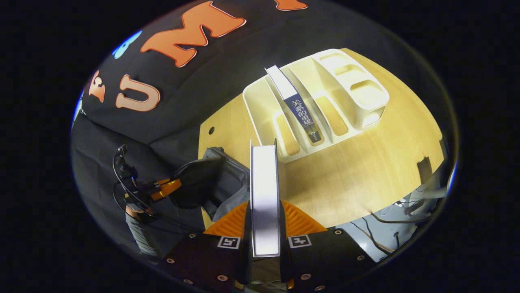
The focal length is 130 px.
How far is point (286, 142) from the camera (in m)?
0.46
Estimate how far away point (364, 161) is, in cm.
29.3
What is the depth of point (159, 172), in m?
0.87
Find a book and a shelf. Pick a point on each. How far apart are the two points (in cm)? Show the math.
Book: at (264, 191), depth: about 14.4 cm
Shelf: at (345, 81), depth: about 23.5 cm
Gap across the image: about 32.4 cm
Depth gap = 23.5 - 14.4 = 9.1 cm
Distance = sqrt(gap across the image^2 + depth gap^2) = sqrt(32.4^2 + 9.1^2) = 33.7 cm
